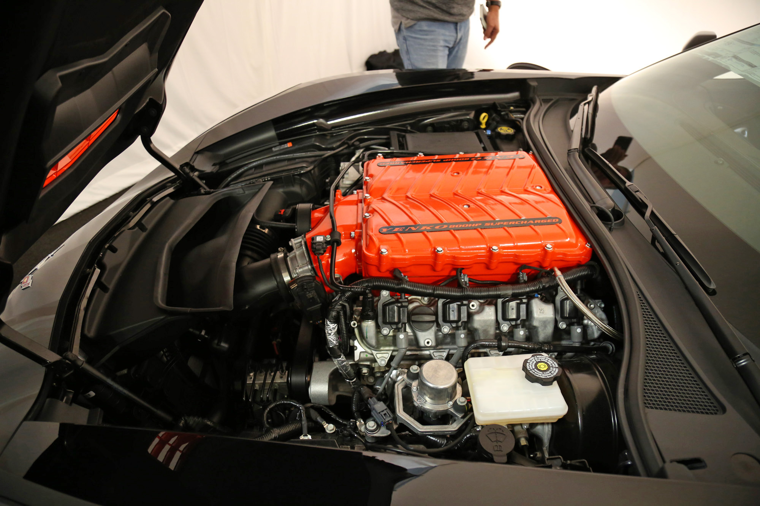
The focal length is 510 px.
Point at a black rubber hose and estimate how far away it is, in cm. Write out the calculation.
Pixel: (476, 291)
Endpoints: (353, 284), (597, 273)
Size in the image = √((597 − 353)² + (284 − 273)²) = 244 px
Physical size ≈ 51.6 cm
Distance from the camera = focal length × physical size ÷ size in the image = 510 × 51.6 ÷ 244 = 107.9 cm
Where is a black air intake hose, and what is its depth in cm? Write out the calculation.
Pixel: (261, 282)
Endpoints: (233, 301), (286, 266)
Size in the image = √((286 − 233)² + (301 − 266)²) = 64 px
Physical size ≈ 13.3 cm
Distance from the camera = focal length × physical size ÷ size in the image = 510 × 13.3 ÷ 64 = 106.0 cm
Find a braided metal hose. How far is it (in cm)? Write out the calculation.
Pixel: (584, 307)
Endpoints: (554, 267), (620, 339)
Size in the image = √((620 − 554)² + (339 − 267)²) = 98 px
Physical size ≈ 19.4 cm
Distance from the camera = focal length × physical size ÷ size in the image = 510 × 19.4 ÷ 98 = 101.0 cm
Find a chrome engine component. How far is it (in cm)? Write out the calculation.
Pixel: (431, 399)
Endpoints: (412, 365), (450, 433)
Size in the image = √((450 − 412)² + (433 − 365)²) = 78 px
Physical size ≈ 15.3 cm
Distance from the camera = focal length × physical size ÷ size in the image = 510 × 15.3 ÷ 78 = 100.0 cm
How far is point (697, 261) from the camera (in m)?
0.97
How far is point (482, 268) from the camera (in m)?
1.13
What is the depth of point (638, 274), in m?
1.02
